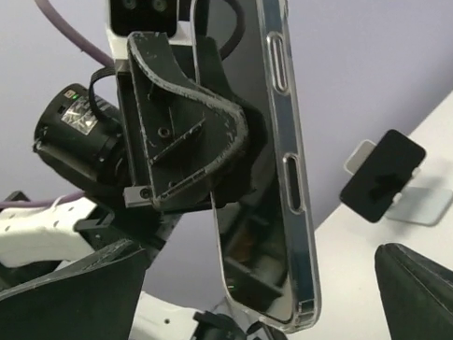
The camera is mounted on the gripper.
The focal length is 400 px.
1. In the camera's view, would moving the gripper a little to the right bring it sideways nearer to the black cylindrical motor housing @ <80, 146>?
no
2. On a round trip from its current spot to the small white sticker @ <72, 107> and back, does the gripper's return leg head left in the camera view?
no
